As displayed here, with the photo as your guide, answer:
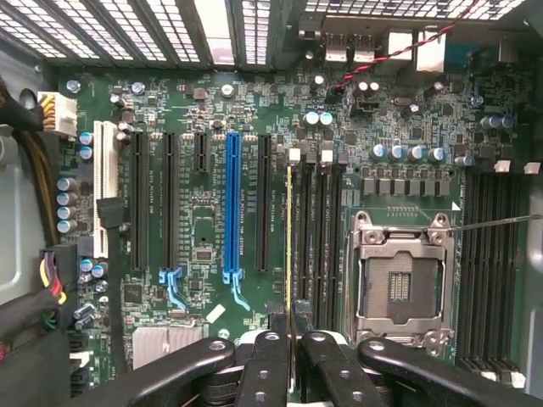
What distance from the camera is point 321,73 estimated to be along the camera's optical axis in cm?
22.2

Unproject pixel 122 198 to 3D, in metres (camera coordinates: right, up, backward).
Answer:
(-0.098, 0.006, -0.221)

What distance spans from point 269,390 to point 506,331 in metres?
0.233

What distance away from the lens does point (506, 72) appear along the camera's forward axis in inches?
9.00

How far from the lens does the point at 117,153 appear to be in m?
0.218

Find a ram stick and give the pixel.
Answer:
(288, 246)

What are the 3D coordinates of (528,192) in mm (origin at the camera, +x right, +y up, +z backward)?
(183, 11, -234)

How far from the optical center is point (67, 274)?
0.209 meters

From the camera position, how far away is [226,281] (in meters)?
0.213

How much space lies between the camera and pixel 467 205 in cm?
23.1

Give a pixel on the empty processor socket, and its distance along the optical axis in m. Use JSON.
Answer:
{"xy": [399, 281], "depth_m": 0.230}

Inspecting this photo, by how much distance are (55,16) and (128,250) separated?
5.40 inches

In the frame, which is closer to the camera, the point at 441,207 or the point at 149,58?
the point at 149,58

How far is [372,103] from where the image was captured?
0.702 feet

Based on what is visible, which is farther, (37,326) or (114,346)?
(114,346)

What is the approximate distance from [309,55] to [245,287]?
0.517 ft

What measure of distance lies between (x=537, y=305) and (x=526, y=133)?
0.392 feet

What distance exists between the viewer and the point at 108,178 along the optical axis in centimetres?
20.7

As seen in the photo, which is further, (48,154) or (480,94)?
(480,94)
